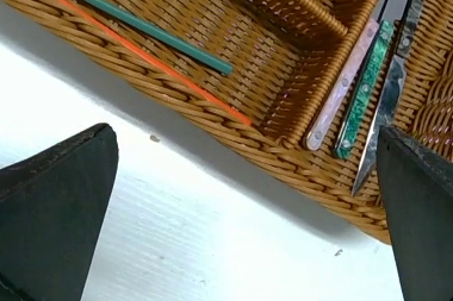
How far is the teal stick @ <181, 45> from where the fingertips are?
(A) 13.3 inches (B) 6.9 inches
B
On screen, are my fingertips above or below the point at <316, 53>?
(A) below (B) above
A
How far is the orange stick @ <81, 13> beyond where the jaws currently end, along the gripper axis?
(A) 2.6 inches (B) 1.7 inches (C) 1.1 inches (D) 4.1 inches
D
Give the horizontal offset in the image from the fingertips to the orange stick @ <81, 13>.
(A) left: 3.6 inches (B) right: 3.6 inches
A
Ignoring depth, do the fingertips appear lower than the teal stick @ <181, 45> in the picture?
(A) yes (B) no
A
